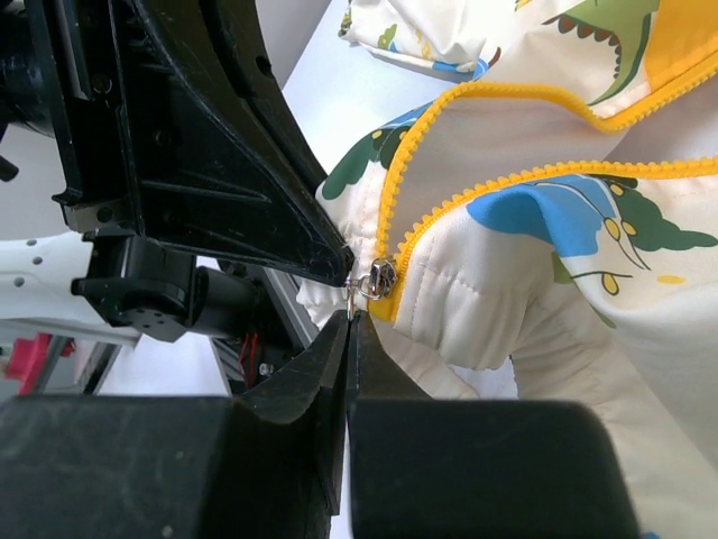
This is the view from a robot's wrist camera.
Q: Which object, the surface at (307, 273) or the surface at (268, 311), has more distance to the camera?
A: The surface at (268, 311).
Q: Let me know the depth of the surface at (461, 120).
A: 0.154 m.
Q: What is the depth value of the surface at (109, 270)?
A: 0.335 m.
